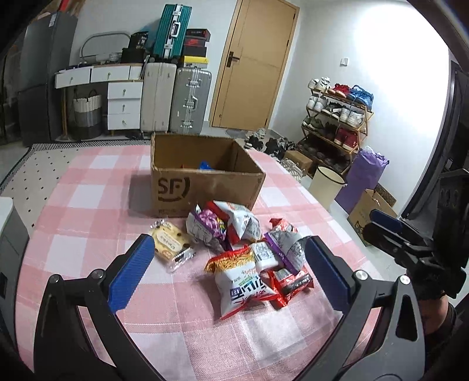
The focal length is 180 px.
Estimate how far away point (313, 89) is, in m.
2.38
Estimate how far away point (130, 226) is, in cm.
31.8
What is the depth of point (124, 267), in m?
0.07
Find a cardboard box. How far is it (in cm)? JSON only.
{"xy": [179, 185], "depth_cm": 33.3}
